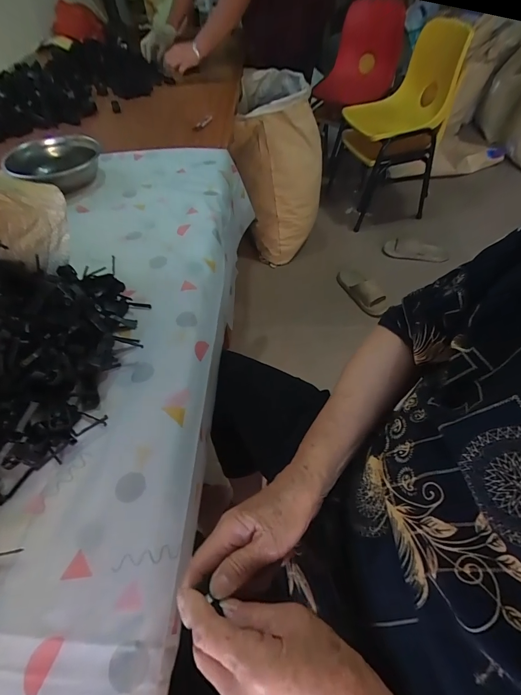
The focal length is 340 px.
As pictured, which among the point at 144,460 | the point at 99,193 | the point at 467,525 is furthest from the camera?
the point at 99,193

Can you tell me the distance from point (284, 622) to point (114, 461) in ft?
0.783

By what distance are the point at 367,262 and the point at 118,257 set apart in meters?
1.037

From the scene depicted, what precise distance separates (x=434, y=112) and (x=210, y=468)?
144.7cm

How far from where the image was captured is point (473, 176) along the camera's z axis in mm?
1633

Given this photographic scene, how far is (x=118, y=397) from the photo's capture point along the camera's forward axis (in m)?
0.428

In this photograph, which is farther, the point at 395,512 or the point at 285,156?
the point at 285,156

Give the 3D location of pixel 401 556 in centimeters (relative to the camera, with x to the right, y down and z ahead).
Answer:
(10.0, 14.8, 24.1)

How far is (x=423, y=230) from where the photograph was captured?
1536mm

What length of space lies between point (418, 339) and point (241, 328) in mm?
919

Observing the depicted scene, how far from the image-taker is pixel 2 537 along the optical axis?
33.4 centimetres

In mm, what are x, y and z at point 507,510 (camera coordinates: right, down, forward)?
(139, 92, 193)

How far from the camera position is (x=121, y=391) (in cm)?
43.2

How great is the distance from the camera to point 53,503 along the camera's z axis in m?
0.355

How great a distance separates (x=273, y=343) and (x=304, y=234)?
1.660 ft

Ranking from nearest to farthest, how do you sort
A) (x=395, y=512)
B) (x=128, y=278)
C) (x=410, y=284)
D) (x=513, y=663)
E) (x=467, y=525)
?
(x=513, y=663), (x=467, y=525), (x=395, y=512), (x=128, y=278), (x=410, y=284)

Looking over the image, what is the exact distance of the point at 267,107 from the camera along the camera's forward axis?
1024 millimetres

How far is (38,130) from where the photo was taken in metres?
0.982

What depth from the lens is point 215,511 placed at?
830 mm

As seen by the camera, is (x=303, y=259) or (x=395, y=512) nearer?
(x=395, y=512)

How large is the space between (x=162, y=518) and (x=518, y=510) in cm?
30.1

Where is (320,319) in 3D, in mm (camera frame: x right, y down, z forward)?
(221, -101, 1253)
